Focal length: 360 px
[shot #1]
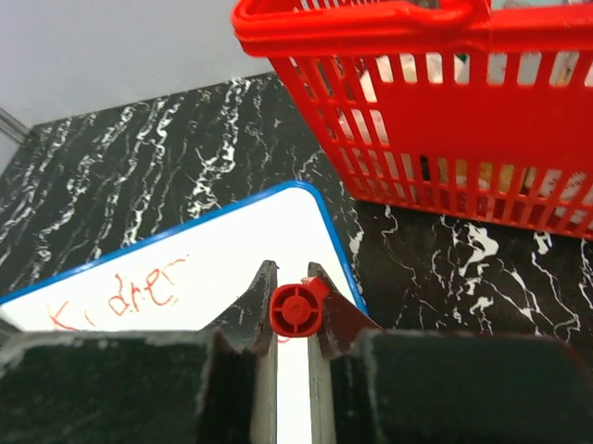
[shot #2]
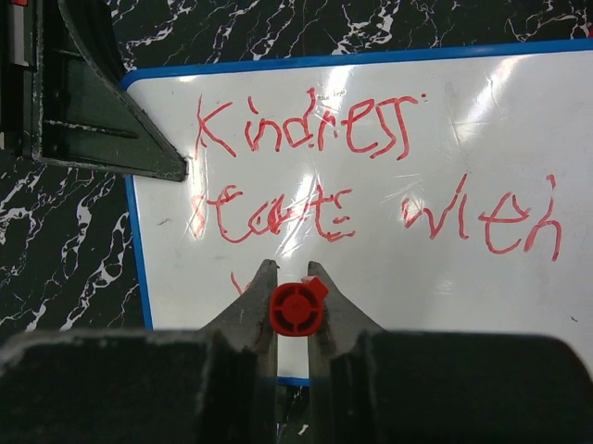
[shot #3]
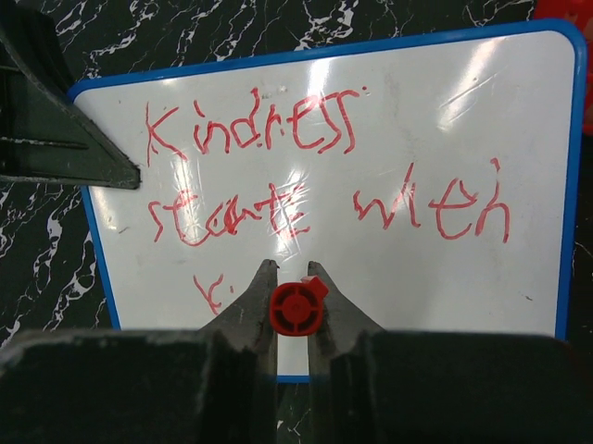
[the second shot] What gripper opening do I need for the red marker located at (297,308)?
1.3 cm.
